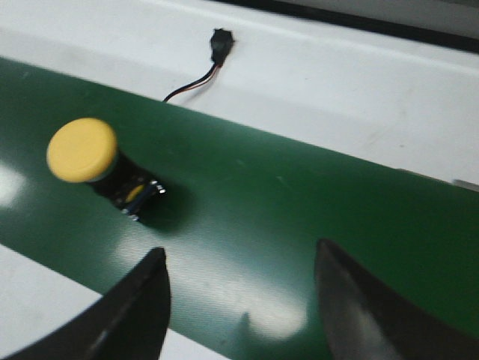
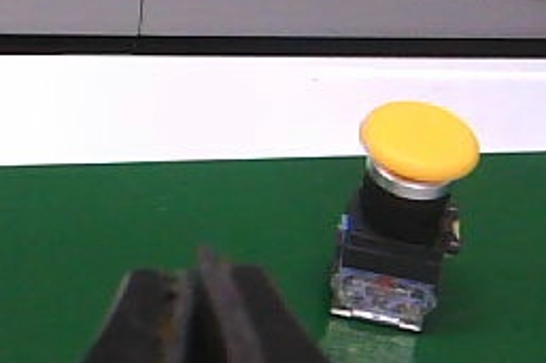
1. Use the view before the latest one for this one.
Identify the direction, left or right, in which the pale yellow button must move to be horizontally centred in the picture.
Right
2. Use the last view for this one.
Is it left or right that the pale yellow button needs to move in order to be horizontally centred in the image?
Left
